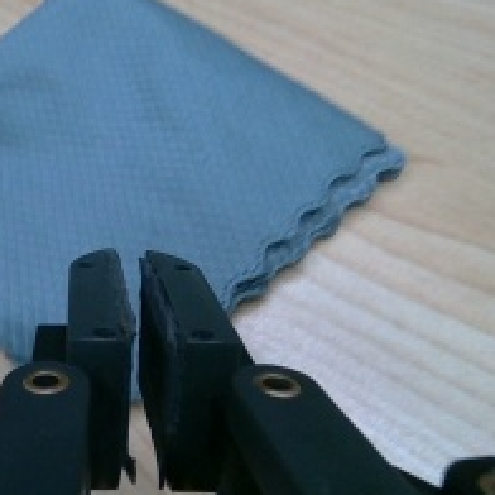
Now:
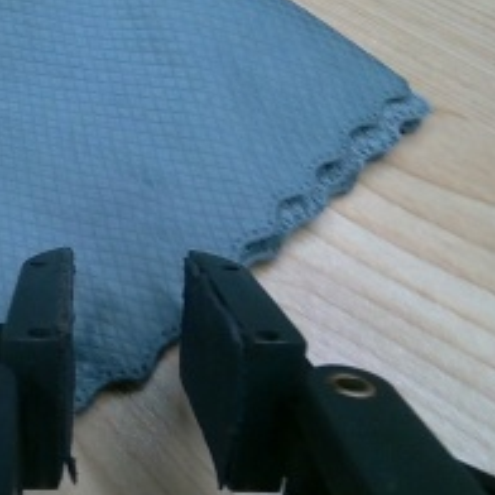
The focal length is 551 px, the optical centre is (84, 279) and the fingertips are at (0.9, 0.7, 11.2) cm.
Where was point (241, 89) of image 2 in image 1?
[234, 149]
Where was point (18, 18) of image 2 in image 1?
[47, 98]
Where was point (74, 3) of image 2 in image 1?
[92, 83]
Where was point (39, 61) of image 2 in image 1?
[65, 133]
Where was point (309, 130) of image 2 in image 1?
[294, 182]
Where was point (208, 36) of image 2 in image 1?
[205, 104]
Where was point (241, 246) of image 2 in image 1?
[232, 285]
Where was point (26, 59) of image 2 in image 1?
[54, 132]
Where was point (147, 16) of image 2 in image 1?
[153, 90]
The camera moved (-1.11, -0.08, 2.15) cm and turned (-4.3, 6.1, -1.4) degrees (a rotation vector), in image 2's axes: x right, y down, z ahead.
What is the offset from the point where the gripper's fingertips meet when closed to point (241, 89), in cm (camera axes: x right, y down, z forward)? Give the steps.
Match in image 1: (234, 149)
Lens distortion: small
Corrected for the turn = (234, 149) rotated by (4.3, -6.1, 1.4) degrees = (178, 111)
Shift in x = 178 − 241 = -63 px
Pixels from centre = 178 − 84 = 94 px
Depth = (focal length × move right − pixels from centre × move ahead) / shift = (551 × (-1.11) − 94 × 2.15) / (-63) = (-611.61 − 202.1) / (-63) = -813.71 / (-63) = 12.9 cm
Right of the camera = (x − centre x) × depth / focal length = (241 − 84) × 12.9 / 551 = 3.7 cm
Down from the camera = (y − centre y) × depth / focal length = (89 − 279) × 12.9 / 551 = -4.4 cm
From the fingertips = (right, down, depth) − fingertips = (3.7, -4.4, 12.9) − (0.9, 0.7, 11.2) = (2.8, -5.1, 1.7) cm
Between the fingers? no
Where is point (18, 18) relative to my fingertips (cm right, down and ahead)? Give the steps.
Match in image 1: (47, 98)
Lens distortion: small
Corrected for the turn = (47, 98) rotated by (4.3, -6.1, 1.4) degrees = (-9, 47)
Shift in y = 47 − 18 = 29 px
Pixels from centre = 47 − 279 = -232 px
Depth = (focal length × move down − pixels from centre × move ahead) / shift = (551 × (-0.08) − (-232) × 2.15) / 29 = (-44.08 − (-498.8)) / 29 = 454.72 / 29 = 15.7 cm
Right of the camera = (x − centre x) × depth / focal length = (18 − 84) × 15.7 / 551 = -1.9 cm
Down from the camera = (y − centre y) × depth / focal length = (18 − 279) × 15.7 / 551 = -7.4 cm
From the fingertips = (right, down, depth) − fingertips = (-1.9, -7.4, 15.7) − (0.9, 0.7, 11.2) = (-2.8, -8.1, 4.5) cm
Between the fingers? no
